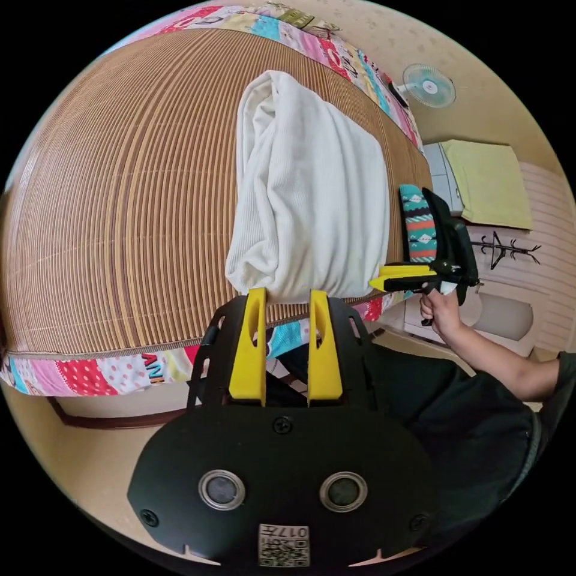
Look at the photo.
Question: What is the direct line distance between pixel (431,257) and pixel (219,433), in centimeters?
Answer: Roughly 71.4 cm.

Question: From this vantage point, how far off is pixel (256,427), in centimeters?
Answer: Pixel (256,427) sits about 4.5 cm away.

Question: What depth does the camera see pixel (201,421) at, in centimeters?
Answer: Roughly 4.4 cm from the viewpoint.

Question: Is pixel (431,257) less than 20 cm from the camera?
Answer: No

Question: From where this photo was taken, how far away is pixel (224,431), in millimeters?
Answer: Roughly 42 mm.

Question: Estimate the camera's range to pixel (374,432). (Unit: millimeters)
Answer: Close to 42 mm.

